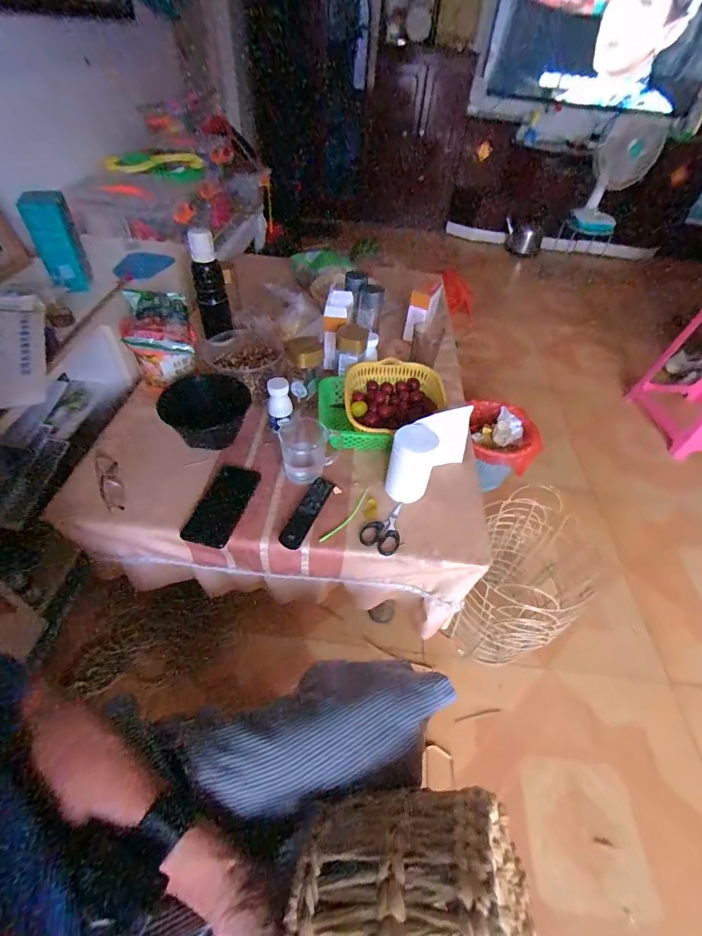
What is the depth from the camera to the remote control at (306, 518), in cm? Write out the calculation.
Edges: (326, 479), (285, 548)
Physical size across the line of sight ~ 13.7 cm
Size in the image = sqrt((326 - 285)**2 + (548 - 479)**2) = 80 px
Focal length ~ 400 px
Depth = focal length * physical size / size in the image = 400 * 13.7 / 80 = 68.5 cm
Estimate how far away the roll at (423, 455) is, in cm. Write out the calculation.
Edges: (472, 407), (392, 500)
Physical size across the line of sight ~ 22.3 cm
Size in the image = sqrt((472 - 392)**2 + (500 - 407)**2) = 123 px
Depth = focal length * physical size / size in the image = 400 * 22.3 / 123 = 72.5 cm
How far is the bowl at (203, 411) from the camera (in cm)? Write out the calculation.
Edges: (156, 403), (251, 403)
Physical size across the line of sight ~ 19.2 cm
Size in the image = 251 - 156 = 95 px
Depth = focal length * physical size / size in the image = 400 * 19.2 / 95 = 80.8 cm
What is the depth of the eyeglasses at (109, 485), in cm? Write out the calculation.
Edges: (100, 451), (112, 511)
Physical size across the line of sight ~ 10.8 cm
Size in the image = sqrt((112 - 100)**2 + (511 - 451)**2) = 61 px
Depth = focal length * physical size / size in the image = 400 * 10.8 / 61 = 70.8 cm
